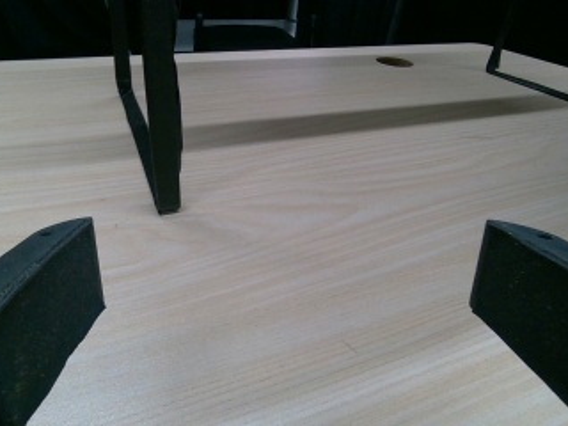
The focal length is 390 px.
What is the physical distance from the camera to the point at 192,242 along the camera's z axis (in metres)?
0.193

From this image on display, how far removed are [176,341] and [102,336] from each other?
0.095 feet

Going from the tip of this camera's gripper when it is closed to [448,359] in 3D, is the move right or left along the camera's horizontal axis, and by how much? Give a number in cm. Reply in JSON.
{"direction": "right", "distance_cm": 6.4}

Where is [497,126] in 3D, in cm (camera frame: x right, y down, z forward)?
(19.2, -7.8, 36.4)

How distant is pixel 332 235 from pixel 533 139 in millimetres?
245

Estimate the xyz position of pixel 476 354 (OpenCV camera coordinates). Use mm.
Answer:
(76, 56, 158)

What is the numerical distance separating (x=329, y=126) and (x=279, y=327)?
8.40 inches

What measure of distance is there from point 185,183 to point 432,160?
0.597 ft

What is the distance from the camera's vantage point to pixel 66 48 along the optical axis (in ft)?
6.157

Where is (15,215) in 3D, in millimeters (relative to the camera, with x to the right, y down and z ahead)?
(-144, 1, 194)

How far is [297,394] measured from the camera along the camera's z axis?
0.442 ft

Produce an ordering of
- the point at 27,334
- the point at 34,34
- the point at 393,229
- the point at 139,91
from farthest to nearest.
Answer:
the point at 34,34
the point at 139,91
the point at 393,229
the point at 27,334

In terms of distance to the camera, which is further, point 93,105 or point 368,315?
point 93,105

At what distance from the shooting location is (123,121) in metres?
0.301

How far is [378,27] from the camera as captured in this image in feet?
8.413

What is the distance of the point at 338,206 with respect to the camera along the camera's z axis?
232 mm

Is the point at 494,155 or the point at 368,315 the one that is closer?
the point at 368,315

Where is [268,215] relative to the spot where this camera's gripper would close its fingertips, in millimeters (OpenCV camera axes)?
(-8, -6, 104)

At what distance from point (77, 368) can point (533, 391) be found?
16.6 cm

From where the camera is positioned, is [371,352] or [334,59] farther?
[334,59]

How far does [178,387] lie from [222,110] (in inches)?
10.02

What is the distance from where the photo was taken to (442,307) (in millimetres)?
177

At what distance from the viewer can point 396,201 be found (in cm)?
24.4

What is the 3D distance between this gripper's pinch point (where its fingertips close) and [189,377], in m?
0.065

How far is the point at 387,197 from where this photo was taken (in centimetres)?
24.6

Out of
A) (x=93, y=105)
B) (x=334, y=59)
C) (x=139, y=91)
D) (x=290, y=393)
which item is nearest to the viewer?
(x=290, y=393)

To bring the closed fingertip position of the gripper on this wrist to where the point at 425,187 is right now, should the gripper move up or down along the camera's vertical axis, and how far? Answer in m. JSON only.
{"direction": "up", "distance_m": 0.024}
